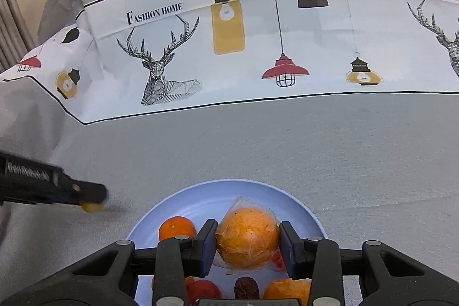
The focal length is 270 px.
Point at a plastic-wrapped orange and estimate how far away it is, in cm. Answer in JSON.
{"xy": [248, 236], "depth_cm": 12.7}
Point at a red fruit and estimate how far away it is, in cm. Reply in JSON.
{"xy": [203, 289], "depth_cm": 19.3}
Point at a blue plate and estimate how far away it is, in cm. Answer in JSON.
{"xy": [198, 196], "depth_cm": 27.9}
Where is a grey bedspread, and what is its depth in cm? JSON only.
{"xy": [393, 157], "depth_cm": 29.1}
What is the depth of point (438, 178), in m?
0.26
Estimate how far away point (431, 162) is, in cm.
27.3
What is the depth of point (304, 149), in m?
0.33
